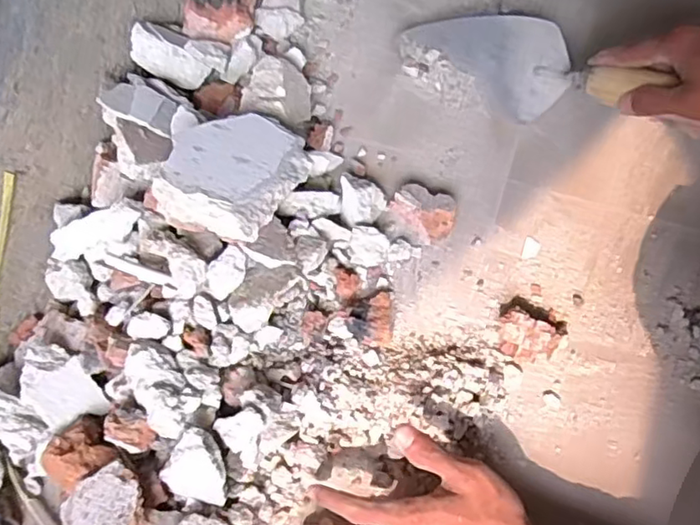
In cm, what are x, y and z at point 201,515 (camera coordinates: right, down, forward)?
(-10.2, 17.5, 42.9)

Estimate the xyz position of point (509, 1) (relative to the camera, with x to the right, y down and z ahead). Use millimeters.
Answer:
(157, -255, 600)

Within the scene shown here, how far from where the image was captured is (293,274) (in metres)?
0.462

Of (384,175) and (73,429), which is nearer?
(73,429)

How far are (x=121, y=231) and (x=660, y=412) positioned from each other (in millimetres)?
443

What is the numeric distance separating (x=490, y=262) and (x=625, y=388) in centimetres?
14.7

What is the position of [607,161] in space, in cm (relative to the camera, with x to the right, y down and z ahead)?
(22.9, -9.0, 53.3)

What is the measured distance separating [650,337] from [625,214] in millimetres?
110

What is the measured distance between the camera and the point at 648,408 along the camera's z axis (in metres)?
0.456

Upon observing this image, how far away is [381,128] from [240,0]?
172 mm

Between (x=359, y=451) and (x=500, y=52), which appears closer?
(x=359, y=451)

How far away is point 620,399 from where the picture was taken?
0.462 metres

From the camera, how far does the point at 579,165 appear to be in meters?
0.537

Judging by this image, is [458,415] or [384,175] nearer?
[458,415]

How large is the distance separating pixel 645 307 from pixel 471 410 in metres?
0.170

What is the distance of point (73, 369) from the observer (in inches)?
18.85

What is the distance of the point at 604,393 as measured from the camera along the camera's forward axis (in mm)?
465

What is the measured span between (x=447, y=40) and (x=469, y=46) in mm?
21

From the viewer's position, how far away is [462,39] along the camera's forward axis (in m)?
0.554

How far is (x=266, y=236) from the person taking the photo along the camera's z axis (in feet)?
1.526

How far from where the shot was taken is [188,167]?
1.413 feet
